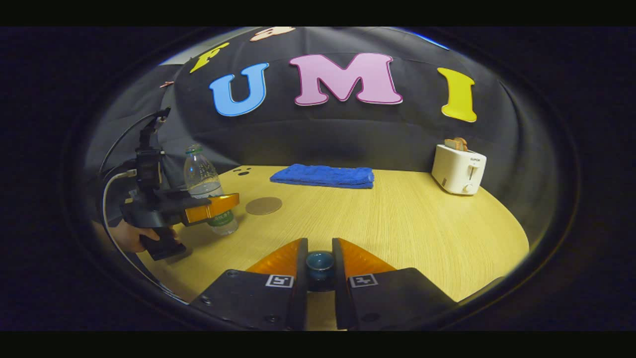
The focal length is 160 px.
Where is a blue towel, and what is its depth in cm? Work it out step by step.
Pixel: (319, 175)
Opposite edges: (275, 173), (374, 178)
Size in the image = √((374 - 275)² + (178 - 173)²) = 99 px
Actual size ≈ 36.5 cm
Depth = focal length · actual size / size in the image = 160 · 36.5 / 99 = 59.0 cm
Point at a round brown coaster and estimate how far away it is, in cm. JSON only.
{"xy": [264, 205], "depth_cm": 42.5}
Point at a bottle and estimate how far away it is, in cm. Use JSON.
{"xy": [199, 172], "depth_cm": 22.0}
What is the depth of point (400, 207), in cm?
37.6
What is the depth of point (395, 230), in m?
0.296
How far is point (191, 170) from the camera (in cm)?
21.1
